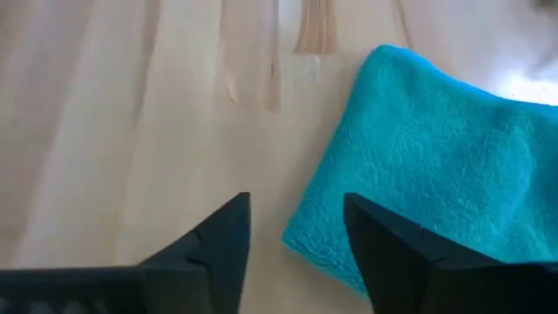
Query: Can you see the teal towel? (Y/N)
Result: Y
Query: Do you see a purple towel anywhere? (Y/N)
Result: N
